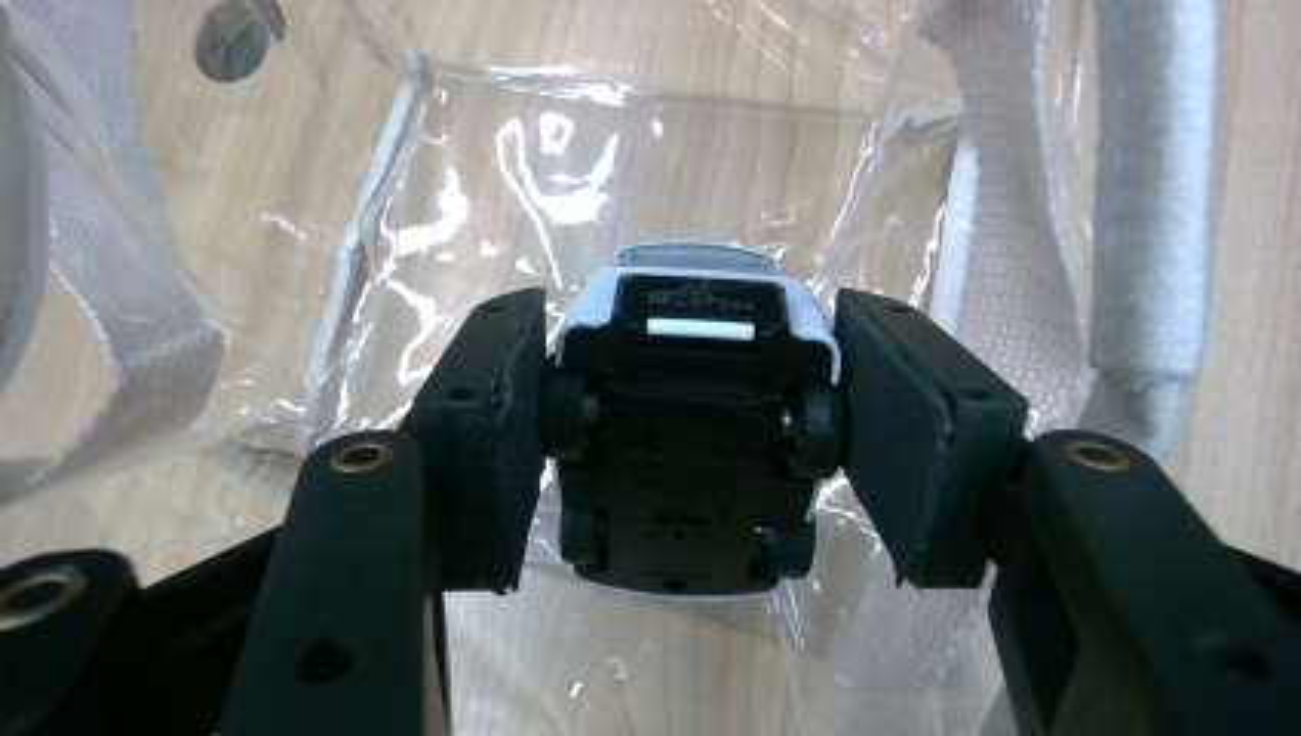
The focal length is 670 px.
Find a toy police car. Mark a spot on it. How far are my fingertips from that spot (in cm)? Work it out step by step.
Where the fingertips would meet: pixel (680, 339), depth ≈ 10.8 cm
Toy police car: pixel (691, 412), depth ≈ 10.2 cm
Forward = object depth − fingertip depth = 10.2 − 10.8 = -0.6 cm
Right of the fingertips ≈ 0.2 cm
Down from the fingertips ≈ 1.1 cm
Straight-line distance = √(forward² + right² + down²) = √((-0.6)² + 0.2² + 1.1²) = 1.3 cm
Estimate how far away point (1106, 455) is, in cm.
7.3
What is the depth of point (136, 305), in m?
0.142
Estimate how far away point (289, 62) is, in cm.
32.4
